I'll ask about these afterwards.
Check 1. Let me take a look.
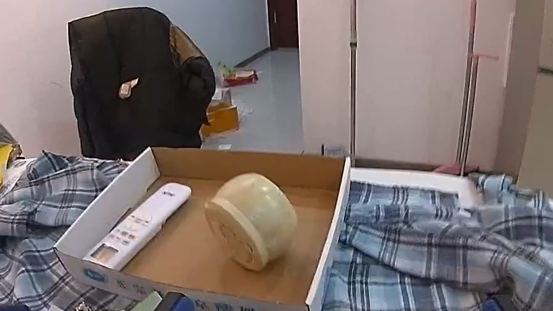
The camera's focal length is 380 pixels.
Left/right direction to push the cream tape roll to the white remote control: left.
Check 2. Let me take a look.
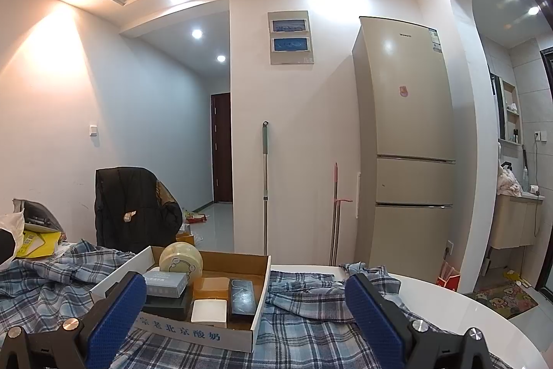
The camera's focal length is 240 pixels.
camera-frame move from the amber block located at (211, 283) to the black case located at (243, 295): 4.9 cm right, 0.2 cm down and 4.1 cm back
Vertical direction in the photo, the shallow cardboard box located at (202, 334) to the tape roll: up.
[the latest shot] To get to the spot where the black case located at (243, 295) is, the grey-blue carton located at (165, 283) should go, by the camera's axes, 10.8 cm right, 1.5 cm down and 0.7 cm forward.
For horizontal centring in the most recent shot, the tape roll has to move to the right.
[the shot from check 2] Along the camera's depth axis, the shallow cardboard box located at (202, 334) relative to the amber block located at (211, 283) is closer.
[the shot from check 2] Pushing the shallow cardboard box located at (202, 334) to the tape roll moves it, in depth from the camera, farther
